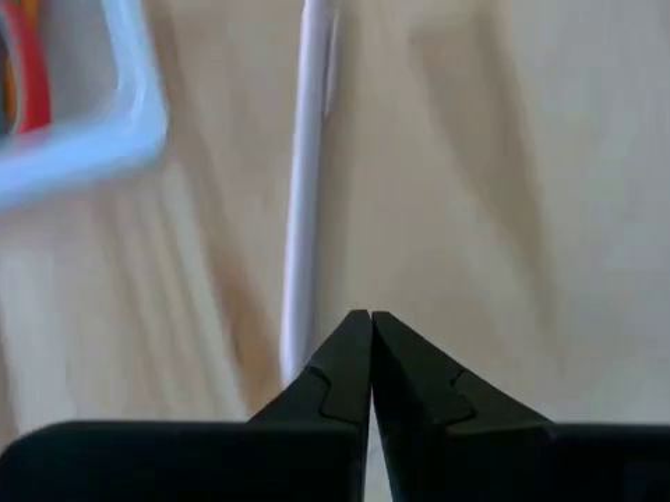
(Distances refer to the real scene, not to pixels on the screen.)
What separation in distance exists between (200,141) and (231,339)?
0.235 feet

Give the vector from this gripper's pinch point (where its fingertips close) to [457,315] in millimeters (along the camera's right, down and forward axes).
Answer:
(28, 0, 33)

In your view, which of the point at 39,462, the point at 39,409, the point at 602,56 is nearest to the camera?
the point at 39,462

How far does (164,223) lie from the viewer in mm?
162

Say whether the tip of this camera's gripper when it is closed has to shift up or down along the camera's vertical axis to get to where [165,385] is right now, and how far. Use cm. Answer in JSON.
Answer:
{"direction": "down", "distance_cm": 2.7}

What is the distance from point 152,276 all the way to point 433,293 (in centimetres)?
9.8

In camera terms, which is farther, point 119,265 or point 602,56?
point 119,265

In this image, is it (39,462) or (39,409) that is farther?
(39,409)

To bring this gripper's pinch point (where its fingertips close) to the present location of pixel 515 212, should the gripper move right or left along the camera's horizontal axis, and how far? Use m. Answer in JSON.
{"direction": "right", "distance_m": 0.047}

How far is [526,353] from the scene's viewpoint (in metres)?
0.138

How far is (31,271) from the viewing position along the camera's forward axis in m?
0.170

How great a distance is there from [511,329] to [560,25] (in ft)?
0.326

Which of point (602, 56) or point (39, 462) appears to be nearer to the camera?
point (39, 462)

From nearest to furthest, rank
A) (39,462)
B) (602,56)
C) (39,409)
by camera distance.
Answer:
(39,462) < (602,56) < (39,409)

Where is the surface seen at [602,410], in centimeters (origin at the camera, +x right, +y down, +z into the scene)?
(8.0, 4.8, 13.3)

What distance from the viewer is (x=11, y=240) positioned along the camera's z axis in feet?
0.566

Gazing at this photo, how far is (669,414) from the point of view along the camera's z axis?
0.426 ft

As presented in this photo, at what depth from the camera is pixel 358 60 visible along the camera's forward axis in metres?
0.156

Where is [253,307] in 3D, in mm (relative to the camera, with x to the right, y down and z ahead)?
(-28, 19, 154)

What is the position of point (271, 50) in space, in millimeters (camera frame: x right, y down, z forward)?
(-23, -72, 162)

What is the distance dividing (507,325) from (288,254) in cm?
7.4

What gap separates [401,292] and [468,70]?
0.251ft

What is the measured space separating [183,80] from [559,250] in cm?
14.3

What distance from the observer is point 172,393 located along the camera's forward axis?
0.156m

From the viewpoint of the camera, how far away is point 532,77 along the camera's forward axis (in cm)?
14.5

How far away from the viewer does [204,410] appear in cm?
15.3

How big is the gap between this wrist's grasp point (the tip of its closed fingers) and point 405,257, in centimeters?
4.4
